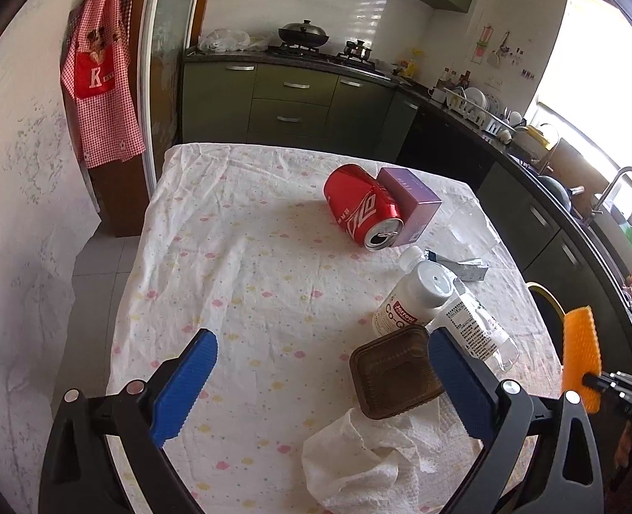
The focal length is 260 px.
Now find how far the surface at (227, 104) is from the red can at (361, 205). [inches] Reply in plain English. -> About 52.2 inches apart.
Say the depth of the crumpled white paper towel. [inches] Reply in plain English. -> Close to 5.7 inches.
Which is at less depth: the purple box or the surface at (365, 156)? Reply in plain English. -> The closer one is the purple box.
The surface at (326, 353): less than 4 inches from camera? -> no
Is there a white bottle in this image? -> yes
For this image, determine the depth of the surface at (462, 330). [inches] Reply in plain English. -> About 8.2 inches from the camera.
